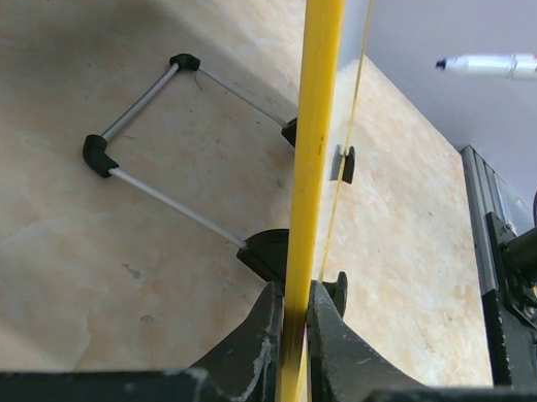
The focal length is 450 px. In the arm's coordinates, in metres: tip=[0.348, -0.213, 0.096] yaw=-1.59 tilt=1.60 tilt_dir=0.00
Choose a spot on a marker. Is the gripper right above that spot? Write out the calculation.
Marker: pixel (523, 66)
Spot straight below the gripper: (294, 293)
Gap right in the image ≈ 0.058 m
Gap up in the image ≈ 0.091 m
Image right, in the arm's axes = (cos(yaw), sin(yaw)) = (cos(-1.59), sin(-1.59)) = (-0.019, -1.000)
Image up, in the arm's axes = (-sin(yaw), cos(yaw)) = (1.000, -0.019)
Move = gap right * image right + gap up * image up = 0.058 * (-0.019, -1.000) + 0.091 * (1.000, -0.019) = (0.090, -0.060) m
New position = tip + move = (0.348, -0.213) + (0.090, -0.060) = (0.438, -0.273) m
Distance to move = sqrt(0.090^2 + (-0.060)^2) = 0.108 m
Lined up (within 0.02 m)? 0.108 >= 0.02, so no
